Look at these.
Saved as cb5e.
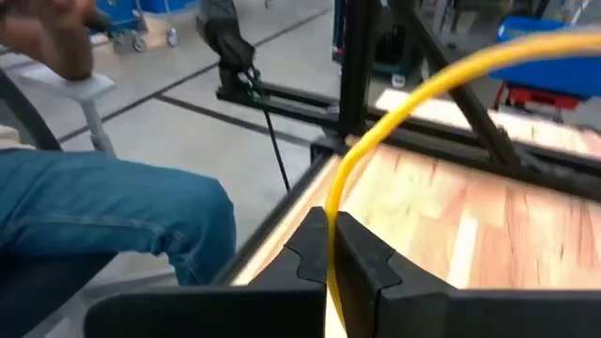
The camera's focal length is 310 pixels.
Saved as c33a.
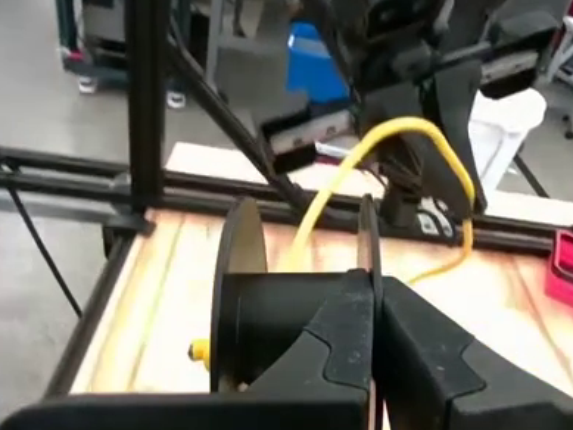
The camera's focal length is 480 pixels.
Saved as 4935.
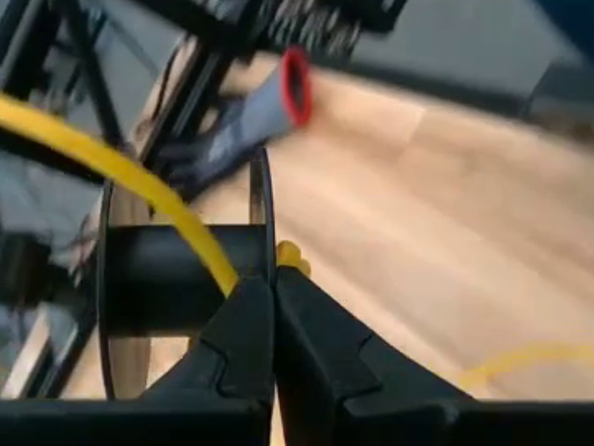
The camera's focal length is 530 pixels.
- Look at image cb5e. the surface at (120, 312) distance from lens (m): 0.035
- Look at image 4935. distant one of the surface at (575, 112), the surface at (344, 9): surface at (344, 9)
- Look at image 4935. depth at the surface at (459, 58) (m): 1.338
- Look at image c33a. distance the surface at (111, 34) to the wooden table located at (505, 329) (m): 2.449
